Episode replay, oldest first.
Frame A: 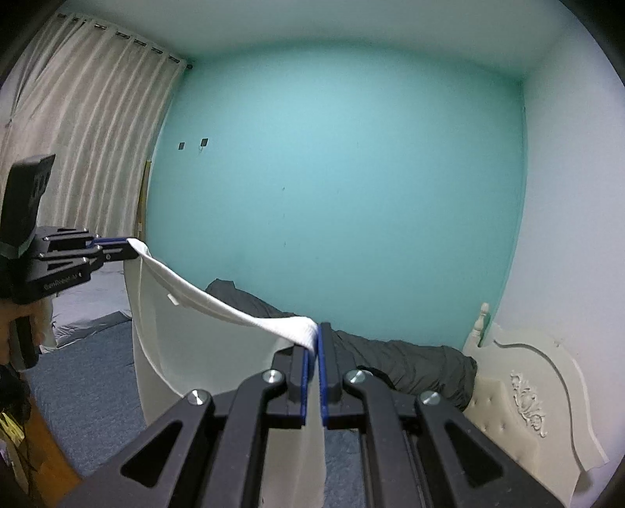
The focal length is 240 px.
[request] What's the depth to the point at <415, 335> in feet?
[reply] Roughly 4.1 feet
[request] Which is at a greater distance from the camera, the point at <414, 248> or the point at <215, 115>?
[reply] The point at <215, 115>
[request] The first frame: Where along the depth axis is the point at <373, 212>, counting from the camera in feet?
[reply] Roughly 4.1 feet
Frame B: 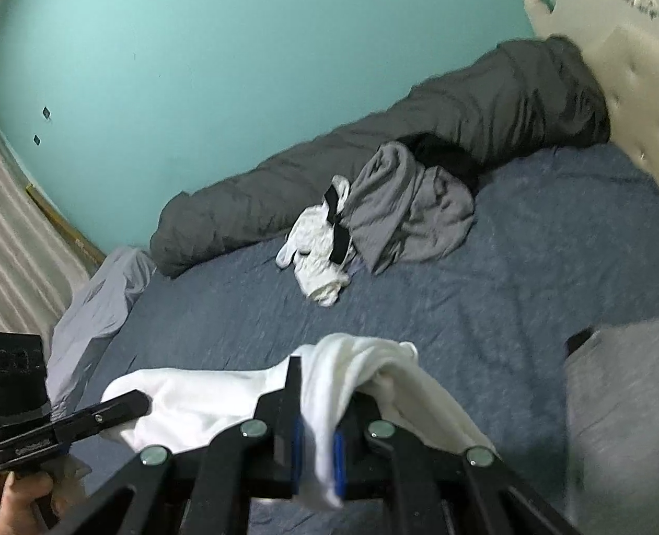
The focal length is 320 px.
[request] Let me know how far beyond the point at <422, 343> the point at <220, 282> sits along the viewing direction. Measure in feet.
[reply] Roughly 1.6 feet
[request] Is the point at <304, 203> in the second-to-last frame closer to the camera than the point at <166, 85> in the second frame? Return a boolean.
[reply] False
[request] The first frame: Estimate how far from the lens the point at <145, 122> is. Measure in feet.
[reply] Roughly 4.5 feet
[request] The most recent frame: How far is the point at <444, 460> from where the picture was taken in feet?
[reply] Roughly 0.2 feet
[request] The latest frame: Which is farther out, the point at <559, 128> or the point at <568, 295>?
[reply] The point at <559, 128>
